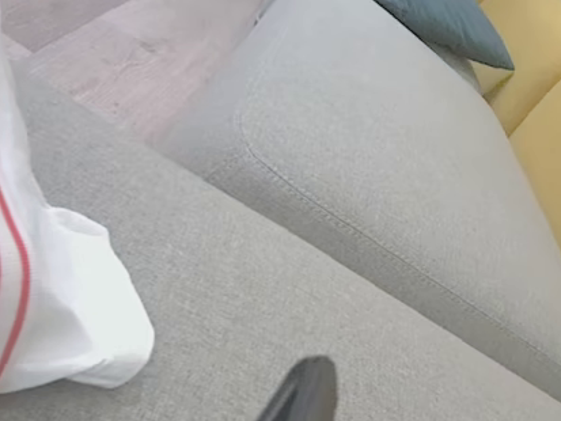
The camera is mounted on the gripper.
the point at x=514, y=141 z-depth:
159.4 cm
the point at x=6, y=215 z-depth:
22.9 cm
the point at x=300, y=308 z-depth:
39.2 cm
